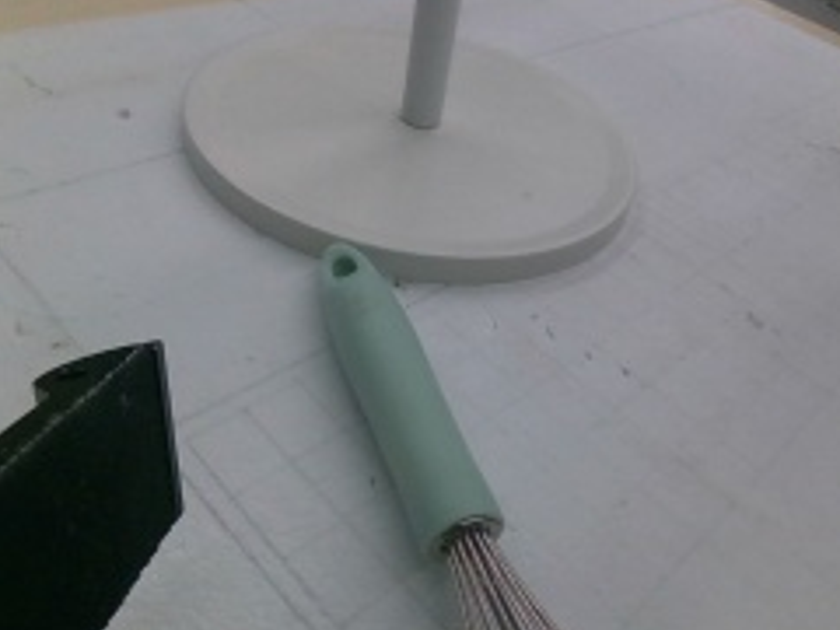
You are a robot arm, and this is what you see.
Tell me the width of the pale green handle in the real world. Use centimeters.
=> 2.2 cm.
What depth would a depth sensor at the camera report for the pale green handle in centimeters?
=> 18.9 cm.
